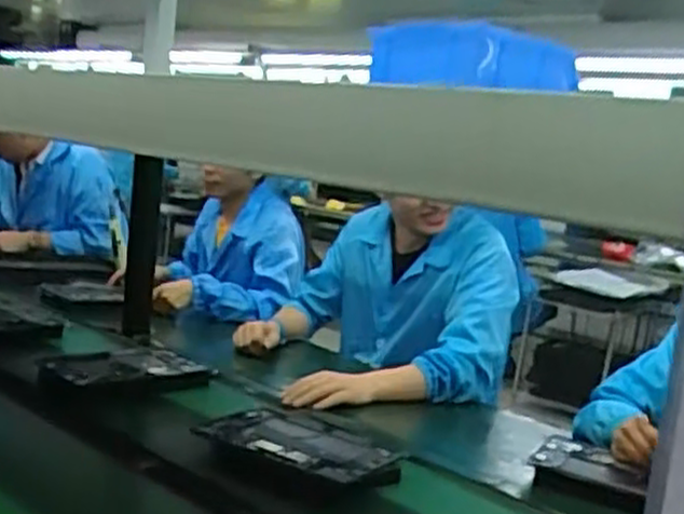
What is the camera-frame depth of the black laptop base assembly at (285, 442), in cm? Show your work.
Opposite edges: (203, 423), (398, 481)
Actual size across the line of sight: about 32.4 cm
Apparent size = sqrt((398 - 203)^2 + (481 - 423)^2) = 203 px
Focal length: about 840 px
Depth = focal length * actual size / apparent size = 840 * 32.4 / 203 = 134.1 cm
